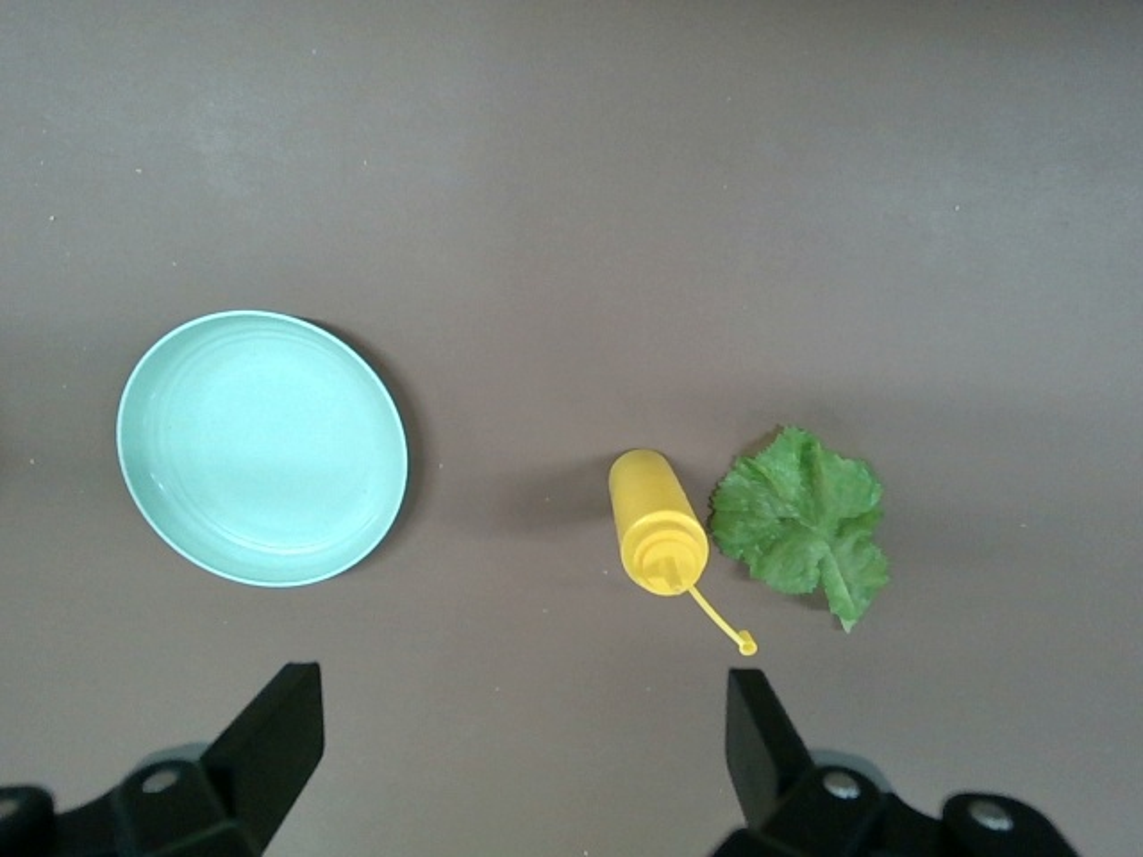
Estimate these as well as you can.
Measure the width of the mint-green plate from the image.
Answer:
19.8 centimetres
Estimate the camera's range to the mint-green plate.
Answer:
49.2 centimetres
